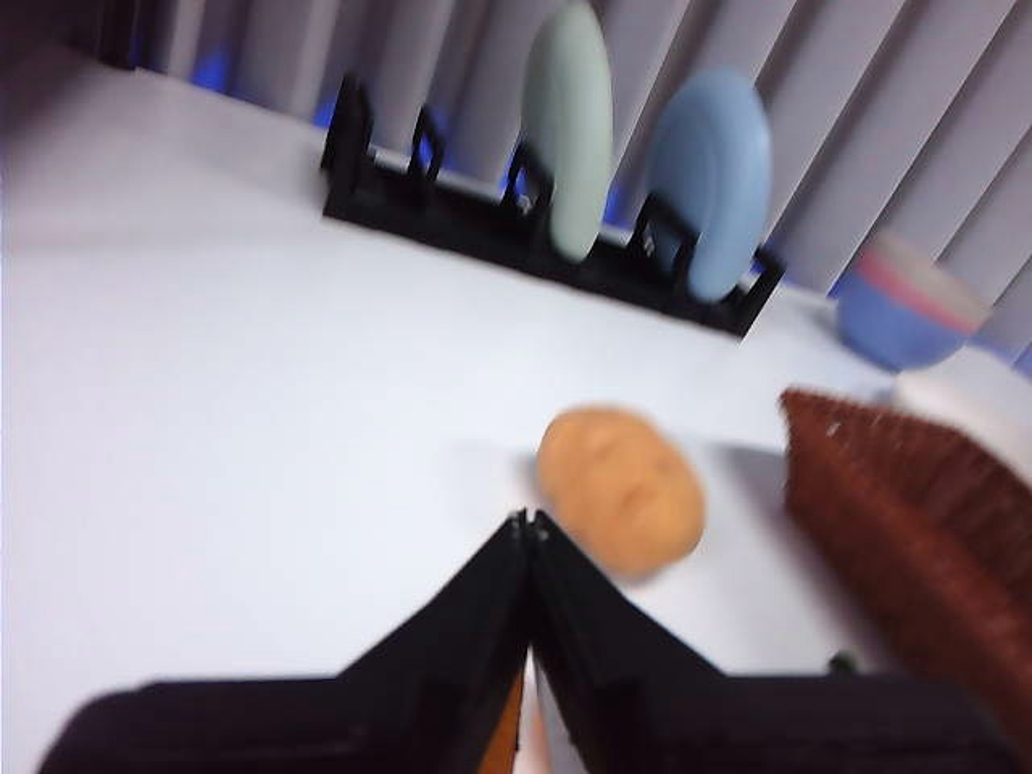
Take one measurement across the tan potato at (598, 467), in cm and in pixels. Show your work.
Physical span ≈ 8.8 cm
Opposite edges: (553, 422), (684, 553)
Span in pixels = √((684 − 553)² + (553 − 422)²) = 185 px
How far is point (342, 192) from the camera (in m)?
0.547
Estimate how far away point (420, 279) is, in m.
0.527
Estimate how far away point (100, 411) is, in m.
0.299
